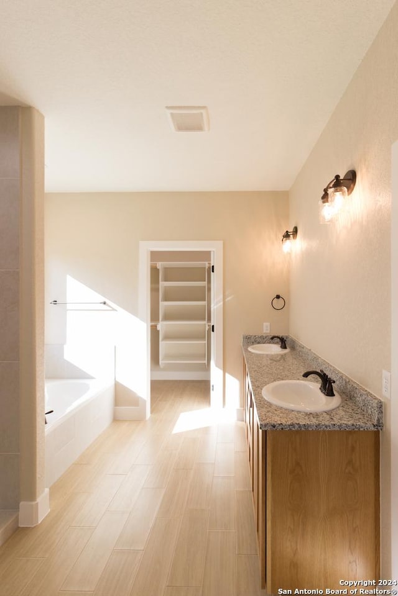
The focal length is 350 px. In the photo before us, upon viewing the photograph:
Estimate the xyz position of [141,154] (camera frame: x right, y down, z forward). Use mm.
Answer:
(-505, -1265, 3039)

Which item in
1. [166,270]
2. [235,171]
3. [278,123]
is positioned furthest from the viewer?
[166,270]

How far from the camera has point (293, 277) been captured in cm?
379

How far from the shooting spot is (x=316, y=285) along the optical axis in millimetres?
2803

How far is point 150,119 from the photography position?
2439 millimetres

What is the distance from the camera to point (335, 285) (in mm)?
2287

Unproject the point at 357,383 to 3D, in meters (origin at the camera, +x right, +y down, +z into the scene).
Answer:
(0.86, 0.47, 1.88)

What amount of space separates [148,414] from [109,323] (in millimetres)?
1187

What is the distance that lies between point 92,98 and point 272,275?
263 cm

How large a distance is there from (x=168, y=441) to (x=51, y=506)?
1271 millimetres

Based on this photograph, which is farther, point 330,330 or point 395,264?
point 330,330

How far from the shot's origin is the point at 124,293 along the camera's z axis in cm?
412

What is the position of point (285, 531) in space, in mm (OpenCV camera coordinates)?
(392, 1063, 1574)

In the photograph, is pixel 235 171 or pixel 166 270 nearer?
pixel 235 171

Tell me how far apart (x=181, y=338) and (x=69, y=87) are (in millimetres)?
4365

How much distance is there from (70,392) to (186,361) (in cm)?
207

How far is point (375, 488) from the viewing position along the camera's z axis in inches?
62.1

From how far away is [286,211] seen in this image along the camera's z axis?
160 inches

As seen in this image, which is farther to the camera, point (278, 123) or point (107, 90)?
point (278, 123)

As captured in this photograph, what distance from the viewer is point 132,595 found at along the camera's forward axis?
5.50ft

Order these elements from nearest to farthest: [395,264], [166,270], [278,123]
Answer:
[395,264], [278,123], [166,270]

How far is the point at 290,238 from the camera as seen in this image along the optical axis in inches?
145

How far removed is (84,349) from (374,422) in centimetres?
323
